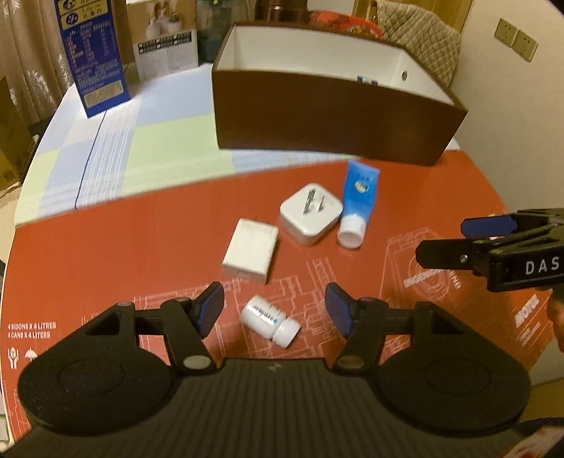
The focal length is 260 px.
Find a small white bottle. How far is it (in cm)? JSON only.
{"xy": [259, 314], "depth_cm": 20.0}
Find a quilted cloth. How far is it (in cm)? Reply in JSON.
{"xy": [433, 42], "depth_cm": 56.8}
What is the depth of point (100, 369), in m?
0.048
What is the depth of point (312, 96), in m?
0.268
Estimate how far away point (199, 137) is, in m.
0.346
